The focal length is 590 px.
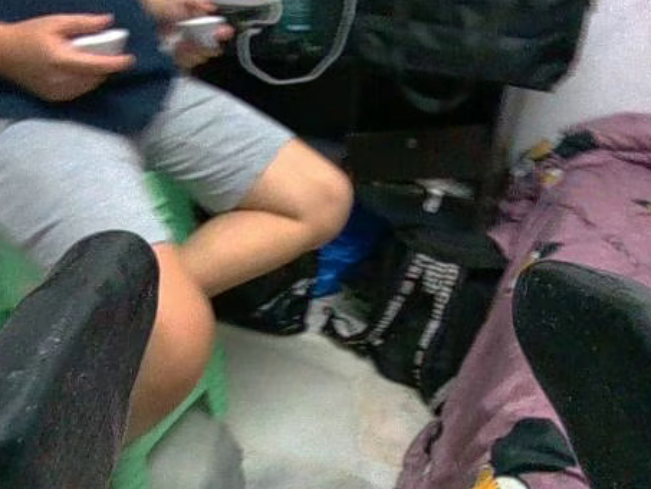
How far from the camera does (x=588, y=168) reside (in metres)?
1.244

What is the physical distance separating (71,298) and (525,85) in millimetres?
1044

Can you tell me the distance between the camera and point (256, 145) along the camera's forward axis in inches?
34.13

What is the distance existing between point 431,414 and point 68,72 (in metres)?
0.920

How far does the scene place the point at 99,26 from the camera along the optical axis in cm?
68.3

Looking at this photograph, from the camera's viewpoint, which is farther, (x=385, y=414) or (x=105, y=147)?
(x=385, y=414)

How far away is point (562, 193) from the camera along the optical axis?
3.878ft

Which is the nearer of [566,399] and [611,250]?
[566,399]

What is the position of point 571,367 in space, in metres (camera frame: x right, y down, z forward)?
(0.037, 0.019, 0.089)

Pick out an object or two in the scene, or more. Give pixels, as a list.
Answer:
- green stool [217, 384]

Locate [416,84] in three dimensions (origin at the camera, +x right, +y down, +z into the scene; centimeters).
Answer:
(16.5, -29.3, 107.3)

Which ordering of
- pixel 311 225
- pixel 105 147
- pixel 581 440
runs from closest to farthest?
pixel 581 440
pixel 105 147
pixel 311 225

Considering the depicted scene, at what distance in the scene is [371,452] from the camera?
43.73 inches

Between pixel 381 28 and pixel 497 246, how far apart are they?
48.4 centimetres

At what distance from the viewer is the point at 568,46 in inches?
38.96

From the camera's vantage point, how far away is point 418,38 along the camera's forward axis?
1.008m

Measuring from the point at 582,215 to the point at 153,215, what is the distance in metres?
0.754

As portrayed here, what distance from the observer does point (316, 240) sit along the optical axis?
2.959ft
